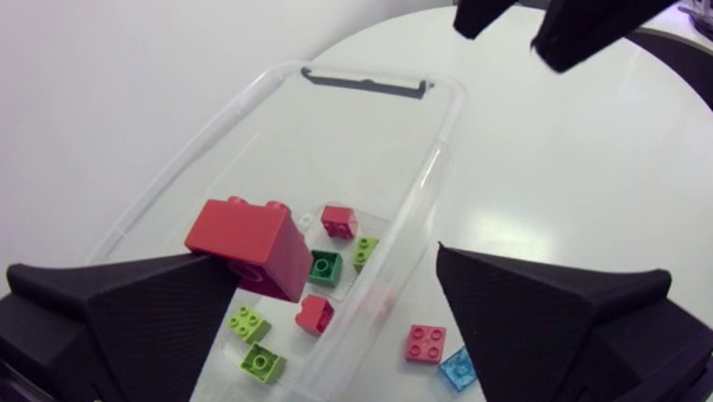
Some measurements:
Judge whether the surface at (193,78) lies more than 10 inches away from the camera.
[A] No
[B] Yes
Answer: B
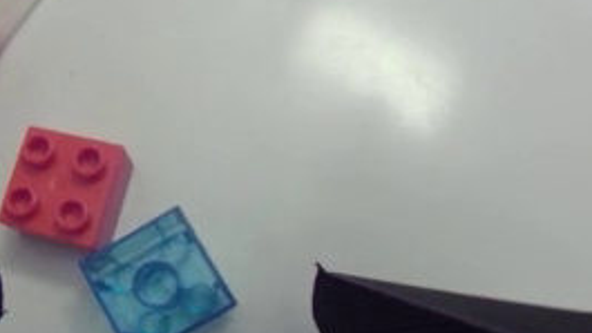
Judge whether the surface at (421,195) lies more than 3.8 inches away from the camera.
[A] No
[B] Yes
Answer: B
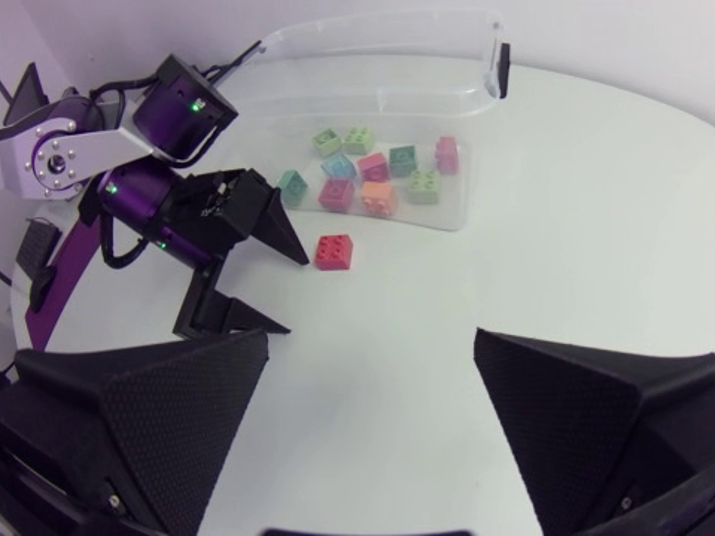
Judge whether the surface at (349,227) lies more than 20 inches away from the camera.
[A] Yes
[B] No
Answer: B
